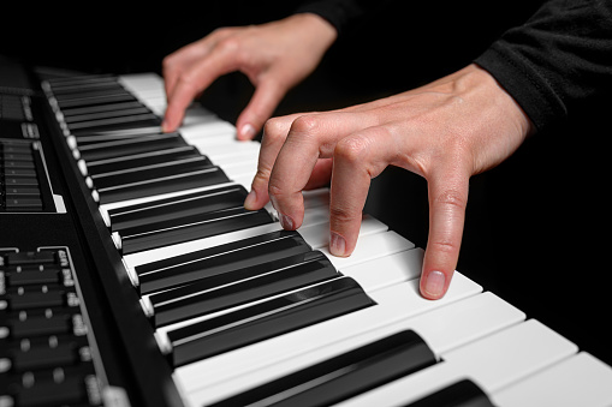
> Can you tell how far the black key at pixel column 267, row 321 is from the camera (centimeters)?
around 33.6cm
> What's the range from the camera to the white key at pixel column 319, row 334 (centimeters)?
around 33.3cm
